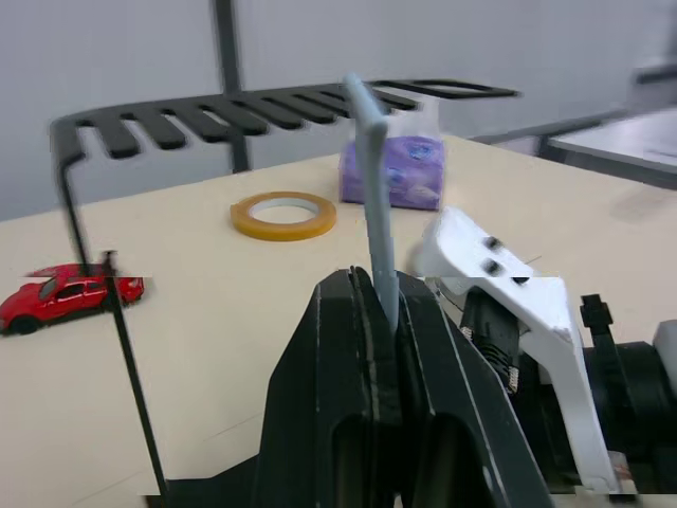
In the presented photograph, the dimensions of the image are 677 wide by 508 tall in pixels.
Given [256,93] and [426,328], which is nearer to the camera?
[426,328]

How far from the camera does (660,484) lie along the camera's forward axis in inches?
6.08

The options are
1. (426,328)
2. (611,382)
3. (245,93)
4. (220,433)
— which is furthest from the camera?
(220,433)

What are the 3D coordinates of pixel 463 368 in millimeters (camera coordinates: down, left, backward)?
(17, -19, -63)

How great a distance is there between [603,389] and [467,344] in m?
0.13

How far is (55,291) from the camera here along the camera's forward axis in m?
0.34

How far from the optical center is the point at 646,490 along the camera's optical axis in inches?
6.20

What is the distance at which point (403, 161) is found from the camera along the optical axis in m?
0.51

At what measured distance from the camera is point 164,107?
115mm

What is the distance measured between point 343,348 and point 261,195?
0.52 meters

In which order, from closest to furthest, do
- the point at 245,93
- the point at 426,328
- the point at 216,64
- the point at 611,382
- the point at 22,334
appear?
the point at 426,328
the point at 245,93
the point at 611,382
the point at 22,334
the point at 216,64

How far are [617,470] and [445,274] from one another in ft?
0.32

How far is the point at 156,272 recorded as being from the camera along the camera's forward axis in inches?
15.68

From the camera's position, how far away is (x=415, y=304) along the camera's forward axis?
0.07 metres

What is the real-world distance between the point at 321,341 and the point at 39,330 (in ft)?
1.16

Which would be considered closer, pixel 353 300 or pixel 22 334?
pixel 353 300

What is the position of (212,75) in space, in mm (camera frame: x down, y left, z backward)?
(-297, 212, -697)

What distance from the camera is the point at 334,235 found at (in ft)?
1.55

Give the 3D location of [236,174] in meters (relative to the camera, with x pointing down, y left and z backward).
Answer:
(-0.142, 0.184, -0.752)

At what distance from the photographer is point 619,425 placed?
0.505 feet

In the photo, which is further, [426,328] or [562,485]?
[562,485]

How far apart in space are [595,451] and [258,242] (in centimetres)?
36.5

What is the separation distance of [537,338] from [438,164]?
0.38 meters
